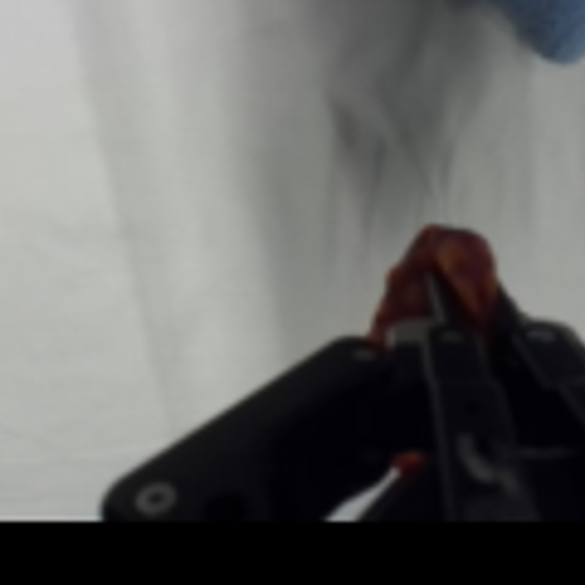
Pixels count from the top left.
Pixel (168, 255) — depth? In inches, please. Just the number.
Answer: 13.1
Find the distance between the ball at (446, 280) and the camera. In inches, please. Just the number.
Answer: 5.5
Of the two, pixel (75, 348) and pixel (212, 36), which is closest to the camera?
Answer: pixel (212, 36)
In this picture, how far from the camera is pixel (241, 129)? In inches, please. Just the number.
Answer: 11.8
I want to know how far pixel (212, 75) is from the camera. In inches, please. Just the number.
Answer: 11.4
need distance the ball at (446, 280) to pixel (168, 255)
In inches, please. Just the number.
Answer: 8.7
